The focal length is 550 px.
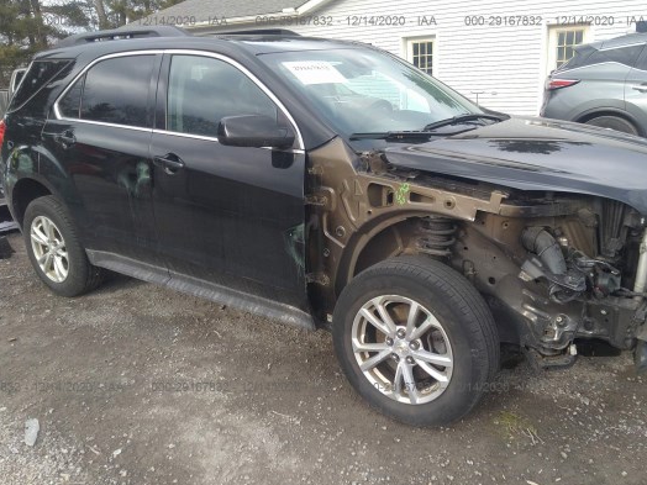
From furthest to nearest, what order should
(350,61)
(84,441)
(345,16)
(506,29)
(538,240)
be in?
(345,16) > (506,29) > (350,61) > (84,441) > (538,240)

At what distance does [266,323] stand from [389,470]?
64.3 inches

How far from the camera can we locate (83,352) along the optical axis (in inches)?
143

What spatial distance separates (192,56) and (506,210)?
2.07 m

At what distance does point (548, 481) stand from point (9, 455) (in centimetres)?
247

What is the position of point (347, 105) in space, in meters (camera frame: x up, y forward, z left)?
(0.75, 3.01, -0.13)

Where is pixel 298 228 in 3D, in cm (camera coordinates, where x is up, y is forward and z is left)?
(7, 285, 13)

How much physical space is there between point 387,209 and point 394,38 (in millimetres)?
12309

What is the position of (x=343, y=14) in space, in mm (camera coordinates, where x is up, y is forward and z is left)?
(5974, 14368, -540)

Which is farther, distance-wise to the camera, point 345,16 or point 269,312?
point 345,16

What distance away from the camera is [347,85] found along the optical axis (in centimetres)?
315

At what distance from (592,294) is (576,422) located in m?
0.74

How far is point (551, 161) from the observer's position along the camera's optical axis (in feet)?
7.87

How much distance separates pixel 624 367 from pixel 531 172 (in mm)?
1501

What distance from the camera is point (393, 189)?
2547mm

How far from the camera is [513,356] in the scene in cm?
310

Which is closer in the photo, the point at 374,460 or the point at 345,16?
the point at 374,460

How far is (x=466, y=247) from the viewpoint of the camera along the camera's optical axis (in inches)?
102

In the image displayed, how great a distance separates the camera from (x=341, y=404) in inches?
114

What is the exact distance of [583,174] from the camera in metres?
2.25

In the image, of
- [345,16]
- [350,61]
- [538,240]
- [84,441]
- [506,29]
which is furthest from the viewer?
[345,16]

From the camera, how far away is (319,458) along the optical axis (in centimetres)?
253

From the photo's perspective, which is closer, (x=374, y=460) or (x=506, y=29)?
(x=374, y=460)
